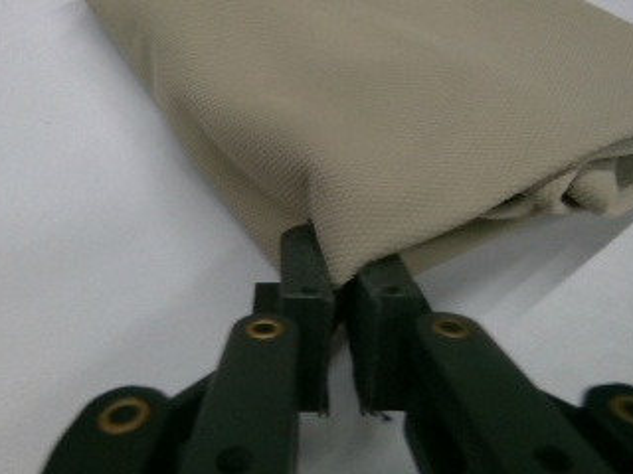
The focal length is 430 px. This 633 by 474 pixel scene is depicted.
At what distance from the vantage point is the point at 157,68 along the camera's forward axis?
11.7 cm

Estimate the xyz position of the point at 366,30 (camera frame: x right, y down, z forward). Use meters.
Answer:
(0.014, -0.059, 0.123)

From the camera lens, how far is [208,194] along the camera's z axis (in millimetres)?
125

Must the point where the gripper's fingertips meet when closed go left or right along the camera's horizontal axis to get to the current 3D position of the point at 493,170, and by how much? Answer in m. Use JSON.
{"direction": "right", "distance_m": 0.033}

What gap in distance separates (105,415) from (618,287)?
0.12m

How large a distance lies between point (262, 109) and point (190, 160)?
0.05 metres

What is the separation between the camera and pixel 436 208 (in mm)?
84

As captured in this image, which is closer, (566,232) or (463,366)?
(463,366)

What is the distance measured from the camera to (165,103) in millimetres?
119

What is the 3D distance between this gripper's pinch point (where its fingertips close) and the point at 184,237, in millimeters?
40

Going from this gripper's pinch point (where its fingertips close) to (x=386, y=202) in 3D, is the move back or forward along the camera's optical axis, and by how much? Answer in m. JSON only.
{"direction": "back", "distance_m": 0.029}

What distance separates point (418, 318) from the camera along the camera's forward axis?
0.07 metres

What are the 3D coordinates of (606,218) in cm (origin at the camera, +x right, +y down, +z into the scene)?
(8.4, -0.5, 13.0)

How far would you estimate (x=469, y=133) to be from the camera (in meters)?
0.09

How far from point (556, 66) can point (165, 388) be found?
0.12 metres

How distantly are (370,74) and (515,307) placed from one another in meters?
0.07

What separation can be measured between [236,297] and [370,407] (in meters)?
0.05

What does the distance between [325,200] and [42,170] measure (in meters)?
0.10

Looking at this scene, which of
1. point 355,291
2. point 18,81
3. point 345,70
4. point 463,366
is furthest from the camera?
point 18,81

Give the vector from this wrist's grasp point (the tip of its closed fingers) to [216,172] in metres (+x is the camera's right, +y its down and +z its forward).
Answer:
(-0.029, -0.024, 0.001)

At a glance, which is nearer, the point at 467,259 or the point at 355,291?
the point at 355,291

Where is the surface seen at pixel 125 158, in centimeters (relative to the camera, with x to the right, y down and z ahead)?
(-6.1, -2.5, 13.2)

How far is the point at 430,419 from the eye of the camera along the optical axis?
0.07m

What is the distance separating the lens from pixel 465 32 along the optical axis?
0.408ft

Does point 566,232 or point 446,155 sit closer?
point 446,155

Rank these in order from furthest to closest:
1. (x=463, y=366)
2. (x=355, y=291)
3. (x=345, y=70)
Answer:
(x=345, y=70) → (x=355, y=291) → (x=463, y=366)

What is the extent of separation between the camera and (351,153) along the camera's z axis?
0.09 metres
